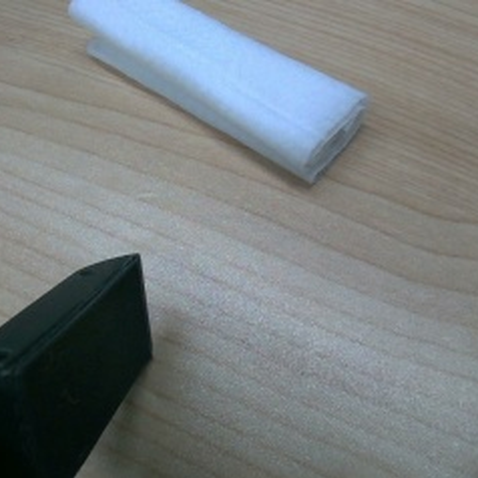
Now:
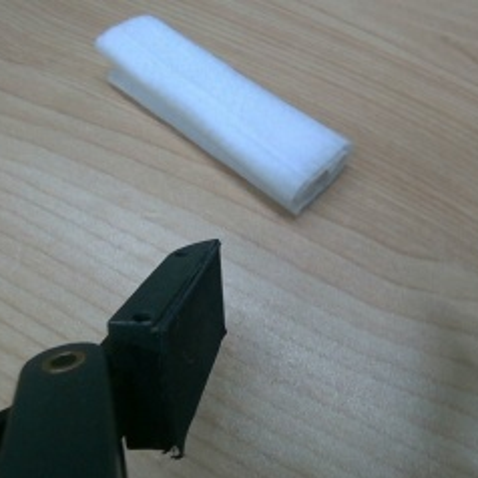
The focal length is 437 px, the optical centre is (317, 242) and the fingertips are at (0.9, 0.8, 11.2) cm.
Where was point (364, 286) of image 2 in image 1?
[396, 257]
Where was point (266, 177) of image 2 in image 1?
[273, 142]
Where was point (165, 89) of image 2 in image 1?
[151, 52]
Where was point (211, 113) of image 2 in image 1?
[205, 74]
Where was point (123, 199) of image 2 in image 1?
[113, 181]
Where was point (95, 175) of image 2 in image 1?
[80, 157]
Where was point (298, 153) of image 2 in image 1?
[308, 111]
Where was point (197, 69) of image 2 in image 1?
[185, 27]
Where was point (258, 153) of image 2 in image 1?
[262, 115]
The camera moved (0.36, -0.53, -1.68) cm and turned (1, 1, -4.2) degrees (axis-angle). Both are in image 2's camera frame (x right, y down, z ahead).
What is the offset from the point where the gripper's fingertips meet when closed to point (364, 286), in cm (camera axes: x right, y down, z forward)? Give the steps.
Match in image 1: (396, 257)
Lens distortion: small
Corrected for the turn = (396, 257) rotated by (-1, -1, 4.2) degrees = (387, 270)
Shift in x = 387 − 364 = 23 px
Pixels from centre = 387 − 317 = 70 px
Depth = (focal length × move right − pixels from centre × move ahead) / shift = (437 × 0.36 − 70 × (-1.68)) / 23 = (157.32 − (-117.6)) / 23 = 274.92 / 23 = 12.0 cm
Right of the camera = (x − centre x) × depth / focal length = (364 − 317) × 12.0 / 437 = 1.3 cm
Down from the camera = (y − centre y) × depth / focal length = (286 − 242) × 12.0 / 437 = 1.2 cm
From the fingertips = (right, down, depth) − fingertips = (1.3, 1.2, 12.0) − (0.9, 0.8, 11.2) = (0.4, 0.4, 0.8) cm
Is that point where the fingertips would close? maybe
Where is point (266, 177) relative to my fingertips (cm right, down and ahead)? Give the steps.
Match in image 1: (273, 142)
Lens distortion: small
Corrected for the turn = (273, 142) rotated by (-1, -1, 4.2) degrees = (273, 147)
Shift in y = 147 − 177 = -30 px
Pixels from centre = 147 − 242 = -95 px
Depth = (focal length × move down − pixels from centre × move ahead) / shift = (437 × (-0.53) − (-95) × (-1.68)) / (-30) = (-231.61 − 159.6) / (-30) = -391.21 / (-30) = 13.0 cm
Right of the camera = (x − centre x) × depth / focal length = (266 − 317) × 13.0 / 437 = -1.5 cm
Down from the camera = (y − centre y) × depth / focal length = (177 − 242) × 13.0 / 437 = -1.9 cm
From the fingertips = (right, down, depth) − fingertips = (-1.5, -1.9, 13.0) − (0.9, 0.8, 11.2) = (-2.4, -2.7, 1.8) cm
Is that point where the fingertips would close? no
